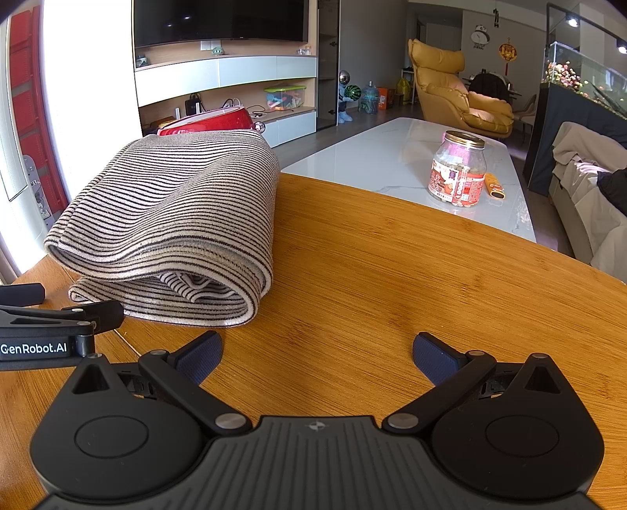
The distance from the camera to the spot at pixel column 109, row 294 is 19.0 centimetres.
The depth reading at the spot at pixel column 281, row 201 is 32.6 centimetres.
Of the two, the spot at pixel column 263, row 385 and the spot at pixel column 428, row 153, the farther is the spot at pixel column 428, row 153.
